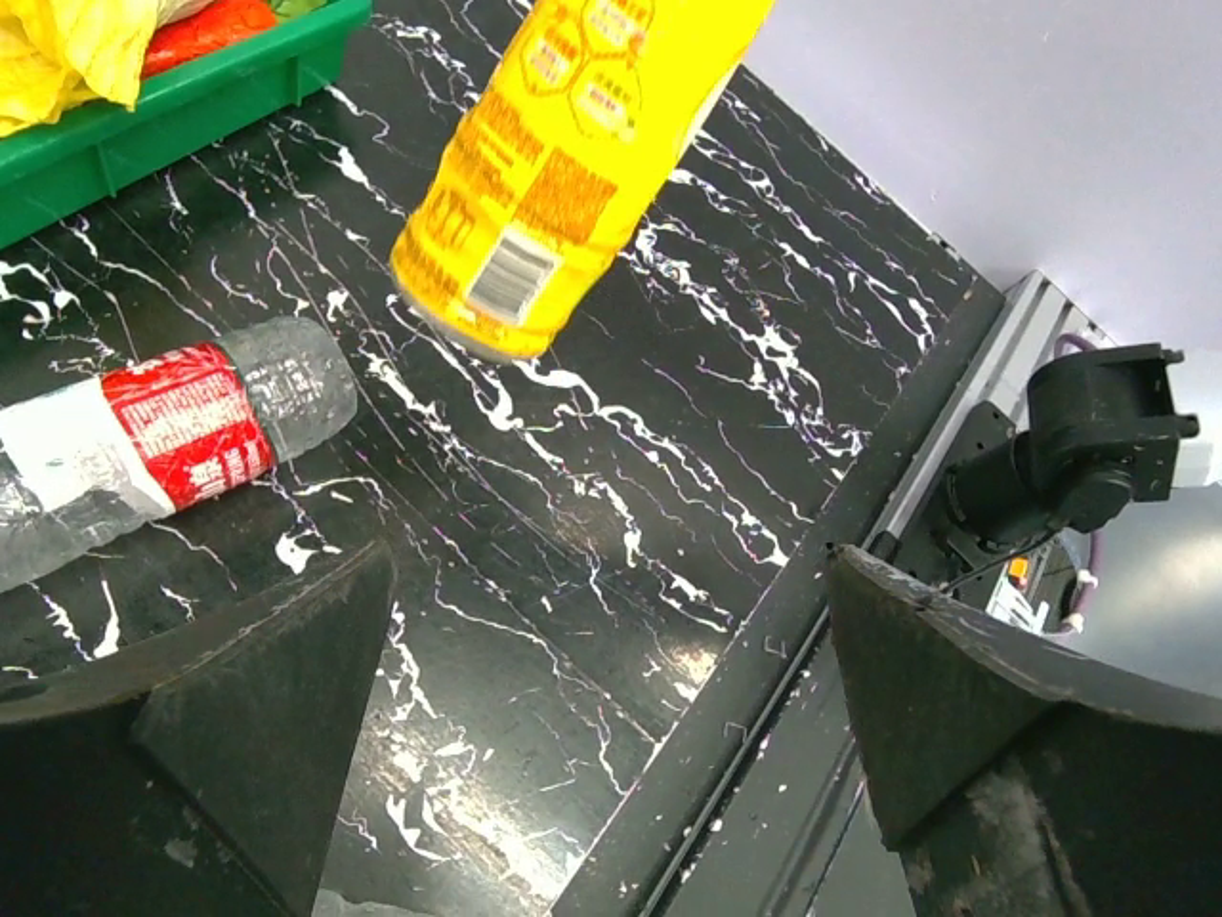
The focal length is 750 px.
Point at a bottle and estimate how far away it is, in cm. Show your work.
Position in the image: (604, 86)
Opposite edges: (485, 89), (655, 196)
Span in the image = √((655 - 485)² + (196 - 89)²) = 201 px
Physical span ≈ 6.2 cm
Depth = focal length · physical span / span in the image = 750 · 6.2 / 201 = 23.1 cm
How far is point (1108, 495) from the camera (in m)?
0.404
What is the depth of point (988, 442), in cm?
55.3
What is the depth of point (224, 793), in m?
0.085
